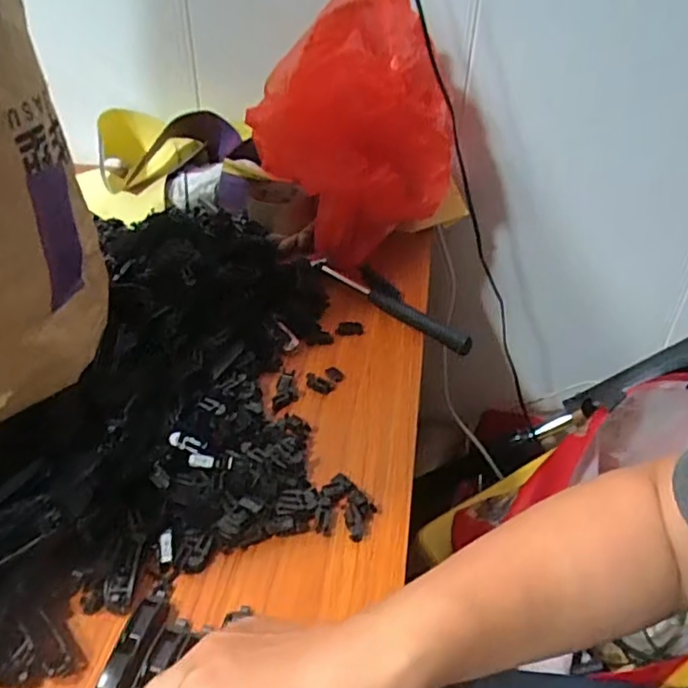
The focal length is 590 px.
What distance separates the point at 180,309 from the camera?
574 mm

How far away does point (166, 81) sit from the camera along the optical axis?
103.7 cm

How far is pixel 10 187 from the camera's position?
1.172 ft

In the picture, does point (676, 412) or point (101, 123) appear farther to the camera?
point (101, 123)

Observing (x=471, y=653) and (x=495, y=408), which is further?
(x=495, y=408)

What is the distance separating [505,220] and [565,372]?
41.8cm

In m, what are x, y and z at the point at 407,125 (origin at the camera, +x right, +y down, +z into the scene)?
(0.073, -0.250, 0.671)

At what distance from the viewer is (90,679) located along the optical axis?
0.375 m

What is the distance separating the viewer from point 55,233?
0.410 metres

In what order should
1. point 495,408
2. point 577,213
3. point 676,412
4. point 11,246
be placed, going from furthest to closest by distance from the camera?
1. point 495,408
2. point 577,213
3. point 676,412
4. point 11,246

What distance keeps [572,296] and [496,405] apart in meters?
0.251

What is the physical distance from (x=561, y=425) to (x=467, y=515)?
10.49 inches

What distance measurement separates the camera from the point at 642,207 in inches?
38.68

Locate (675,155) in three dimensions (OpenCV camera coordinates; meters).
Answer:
(0.511, -0.291, 0.902)

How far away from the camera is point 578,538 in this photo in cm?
30.5

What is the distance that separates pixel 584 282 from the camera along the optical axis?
109.1 cm

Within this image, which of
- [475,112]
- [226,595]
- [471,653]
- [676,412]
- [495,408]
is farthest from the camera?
[495,408]

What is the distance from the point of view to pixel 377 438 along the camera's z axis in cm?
54.4

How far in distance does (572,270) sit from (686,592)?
2.716 ft

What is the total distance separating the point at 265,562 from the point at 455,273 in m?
0.612

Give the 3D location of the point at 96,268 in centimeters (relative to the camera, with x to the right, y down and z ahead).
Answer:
(-19.7, -6.0, 47.5)

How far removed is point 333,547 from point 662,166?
31.88 inches

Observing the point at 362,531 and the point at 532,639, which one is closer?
the point at 532,639
